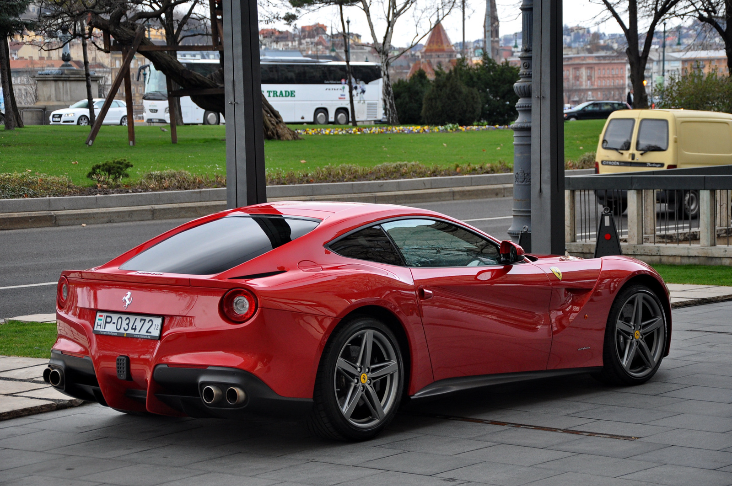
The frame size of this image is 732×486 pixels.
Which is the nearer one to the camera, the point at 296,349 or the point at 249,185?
the point at 296,349

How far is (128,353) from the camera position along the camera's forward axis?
4719 mm

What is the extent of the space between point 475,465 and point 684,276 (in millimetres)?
7767

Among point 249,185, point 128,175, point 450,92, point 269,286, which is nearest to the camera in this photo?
point 269,286

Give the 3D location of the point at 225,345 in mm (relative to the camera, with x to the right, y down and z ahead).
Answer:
(-649, 474, 4516)

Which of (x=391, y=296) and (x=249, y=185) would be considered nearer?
(x=391, y=296)

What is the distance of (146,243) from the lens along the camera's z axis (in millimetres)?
5410

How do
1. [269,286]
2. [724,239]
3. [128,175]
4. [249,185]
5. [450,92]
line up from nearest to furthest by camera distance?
[269,286] < [249,185] < [724,239] < [128,175] < [450,92]

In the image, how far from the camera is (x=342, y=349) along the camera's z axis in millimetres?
4797

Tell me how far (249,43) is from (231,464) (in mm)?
3503

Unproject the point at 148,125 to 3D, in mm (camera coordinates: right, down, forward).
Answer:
(-10195, -5500, 45844)

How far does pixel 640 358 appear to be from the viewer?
6.40 metres

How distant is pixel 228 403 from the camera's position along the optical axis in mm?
4492

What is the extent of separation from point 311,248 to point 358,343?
0.53 metres

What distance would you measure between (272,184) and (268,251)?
54.6ft

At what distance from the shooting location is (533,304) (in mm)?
5754

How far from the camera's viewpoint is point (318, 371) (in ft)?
15.4

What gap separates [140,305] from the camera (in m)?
4.73

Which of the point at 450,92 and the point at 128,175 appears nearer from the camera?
the point at 128,175

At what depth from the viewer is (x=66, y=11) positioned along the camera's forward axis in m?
27.6

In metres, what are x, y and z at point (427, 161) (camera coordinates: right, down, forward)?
(1.68, -2.26, 26.91)

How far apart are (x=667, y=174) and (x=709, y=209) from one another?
309 cm

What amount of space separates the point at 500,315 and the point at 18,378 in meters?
3.20
